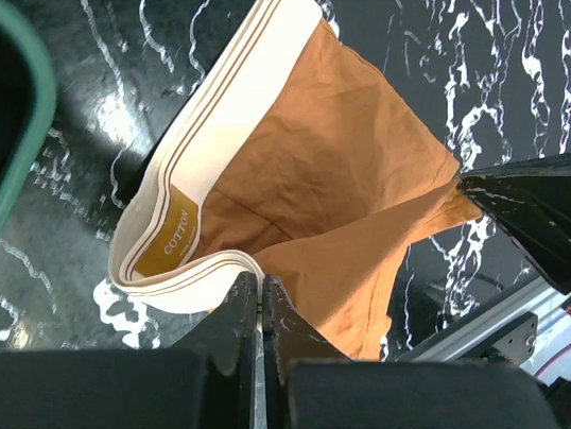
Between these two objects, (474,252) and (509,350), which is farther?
(509,350)

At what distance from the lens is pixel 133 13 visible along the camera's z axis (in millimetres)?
207

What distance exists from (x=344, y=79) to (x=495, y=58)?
0.513ft

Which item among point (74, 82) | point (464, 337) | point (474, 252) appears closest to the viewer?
point (74, 82)

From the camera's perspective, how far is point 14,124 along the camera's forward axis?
0.491 feet

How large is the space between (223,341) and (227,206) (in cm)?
18.4

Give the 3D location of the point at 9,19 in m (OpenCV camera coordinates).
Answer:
(-0.081, -0.057, 0.118)

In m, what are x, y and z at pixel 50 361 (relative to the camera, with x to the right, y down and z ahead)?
(-0.020, 0.012, 0.033)

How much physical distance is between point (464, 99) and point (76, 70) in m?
0.29

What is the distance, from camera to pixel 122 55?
21.0 cm

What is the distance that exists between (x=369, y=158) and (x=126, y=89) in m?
0.17

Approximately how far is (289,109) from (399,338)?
0.829ft

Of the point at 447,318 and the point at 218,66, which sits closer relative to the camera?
the point at 218,66

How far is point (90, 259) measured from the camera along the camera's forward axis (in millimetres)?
232

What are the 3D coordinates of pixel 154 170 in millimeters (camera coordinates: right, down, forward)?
(-74, -25, 231)

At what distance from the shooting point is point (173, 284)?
165mm

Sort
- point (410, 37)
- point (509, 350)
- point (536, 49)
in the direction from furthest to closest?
point (509, 350) > point (536, 49) > point (410, 37)

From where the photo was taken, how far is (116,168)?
225 millimetres

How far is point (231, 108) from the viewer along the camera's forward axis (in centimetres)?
24.2

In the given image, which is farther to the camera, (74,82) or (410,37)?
(410,37)

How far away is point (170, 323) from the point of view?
0.27m

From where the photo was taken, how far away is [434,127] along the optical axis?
0.34m

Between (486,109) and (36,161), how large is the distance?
342 mm
